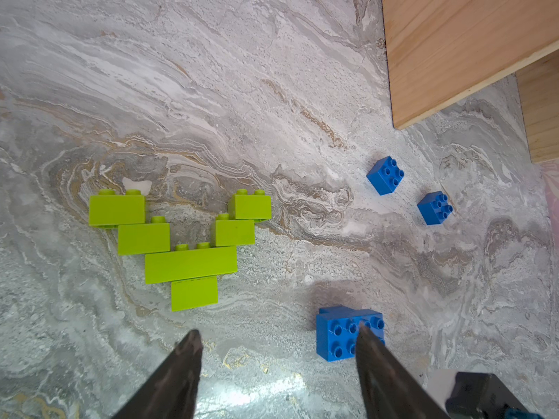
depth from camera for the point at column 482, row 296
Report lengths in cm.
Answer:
Somewhere near 35.7 cm.
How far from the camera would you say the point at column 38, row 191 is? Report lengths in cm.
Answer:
Around 17.0 cm.
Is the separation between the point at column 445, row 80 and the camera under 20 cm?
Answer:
no
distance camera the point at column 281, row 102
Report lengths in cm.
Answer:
The depth is 26.1 cm.
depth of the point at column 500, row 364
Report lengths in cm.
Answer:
Close to 35.2 cm.
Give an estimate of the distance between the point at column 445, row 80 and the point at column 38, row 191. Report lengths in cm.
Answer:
Just about 39.4 cm.
